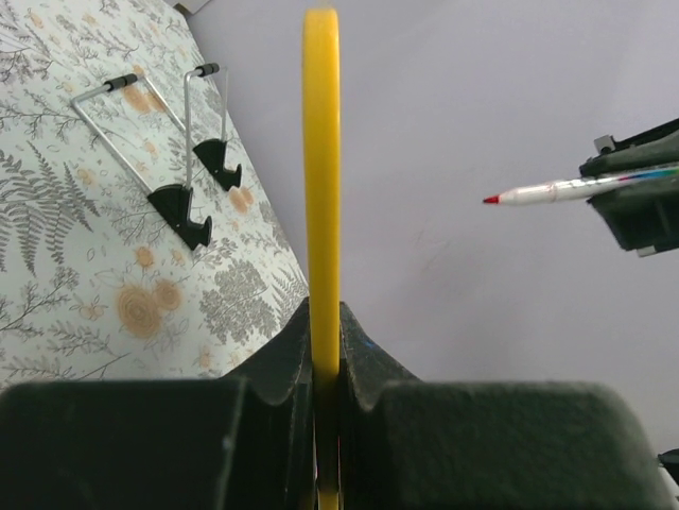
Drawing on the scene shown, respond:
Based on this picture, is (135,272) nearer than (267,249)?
Yes

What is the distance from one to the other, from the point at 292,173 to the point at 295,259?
15.2 centimetres

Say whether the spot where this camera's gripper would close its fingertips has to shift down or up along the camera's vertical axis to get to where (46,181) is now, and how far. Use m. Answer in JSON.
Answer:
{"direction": "up", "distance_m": 0.076}

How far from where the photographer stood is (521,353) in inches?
25.87

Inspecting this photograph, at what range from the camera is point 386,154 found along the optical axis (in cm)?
67.6

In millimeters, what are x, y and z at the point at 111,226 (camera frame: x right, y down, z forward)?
(-183, -27, 346)

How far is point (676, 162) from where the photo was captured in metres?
0.208

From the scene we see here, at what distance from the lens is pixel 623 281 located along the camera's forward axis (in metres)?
0.606

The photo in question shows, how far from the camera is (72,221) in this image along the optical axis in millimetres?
312

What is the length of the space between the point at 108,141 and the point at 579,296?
65.3 centimetres

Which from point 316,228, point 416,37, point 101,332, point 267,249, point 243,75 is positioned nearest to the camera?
point 316,228

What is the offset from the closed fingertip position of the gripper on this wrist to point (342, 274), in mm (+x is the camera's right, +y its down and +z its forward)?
(20, 9, 564)

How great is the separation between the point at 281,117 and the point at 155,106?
0.867 feet

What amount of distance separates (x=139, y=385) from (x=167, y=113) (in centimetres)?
54.6

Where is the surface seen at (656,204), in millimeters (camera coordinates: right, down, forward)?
(166, -28, 209)

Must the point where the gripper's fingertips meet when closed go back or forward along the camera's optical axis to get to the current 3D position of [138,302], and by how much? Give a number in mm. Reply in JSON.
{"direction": "forward", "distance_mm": 187}

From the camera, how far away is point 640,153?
0.642ft

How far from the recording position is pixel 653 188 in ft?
0.634

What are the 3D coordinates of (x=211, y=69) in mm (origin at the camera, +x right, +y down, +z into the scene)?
(-120, -189, 414)

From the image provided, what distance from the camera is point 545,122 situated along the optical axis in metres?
0.608

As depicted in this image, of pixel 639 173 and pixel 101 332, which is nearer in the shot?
pixel 639 173

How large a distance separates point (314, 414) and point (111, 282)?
0.283 meters

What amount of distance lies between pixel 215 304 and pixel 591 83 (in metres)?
0.595

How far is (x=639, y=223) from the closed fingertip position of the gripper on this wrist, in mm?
192

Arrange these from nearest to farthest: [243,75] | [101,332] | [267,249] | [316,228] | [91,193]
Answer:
[316,228] → [101,332] → [91,193] → [267,249] → [243,75]

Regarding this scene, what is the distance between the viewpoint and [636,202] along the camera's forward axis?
19.7 centimetres

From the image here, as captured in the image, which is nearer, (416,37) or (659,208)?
(659,208)
